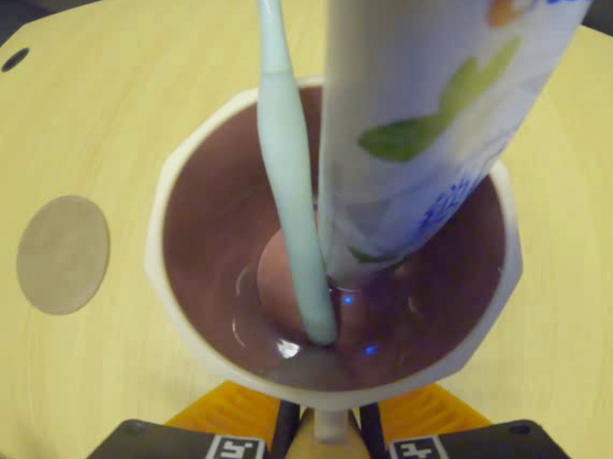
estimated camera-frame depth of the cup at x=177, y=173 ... 0.077 m
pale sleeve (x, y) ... no pale sleeve in this image
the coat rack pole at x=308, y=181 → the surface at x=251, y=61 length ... no coat rack pole in this image
